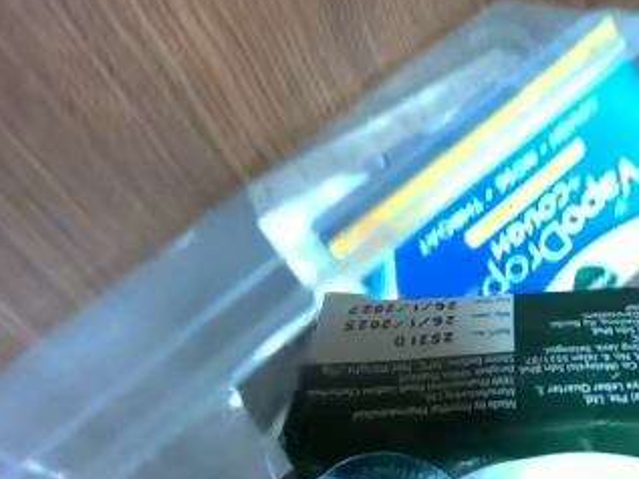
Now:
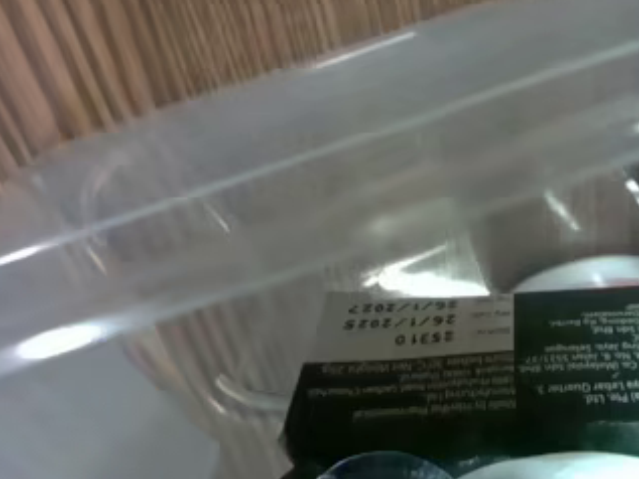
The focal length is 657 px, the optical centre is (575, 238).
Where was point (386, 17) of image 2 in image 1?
[63, 307]
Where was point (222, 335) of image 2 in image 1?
out of view
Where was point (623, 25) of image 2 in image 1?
[251, 235]
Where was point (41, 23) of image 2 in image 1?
out of view
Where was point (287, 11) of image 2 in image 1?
out of view
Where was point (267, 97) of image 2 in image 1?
out of view
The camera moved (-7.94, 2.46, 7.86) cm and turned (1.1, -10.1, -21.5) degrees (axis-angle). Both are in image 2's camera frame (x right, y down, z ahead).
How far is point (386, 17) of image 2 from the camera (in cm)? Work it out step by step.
In image 1: (63, 307)
Lens distortion: too large to triangulate
Estimated depth ~ 15.8 cm
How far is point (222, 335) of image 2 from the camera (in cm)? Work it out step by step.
In image 1: out of view, so can't triangulate
Estimated depth ~ 19.2 cm
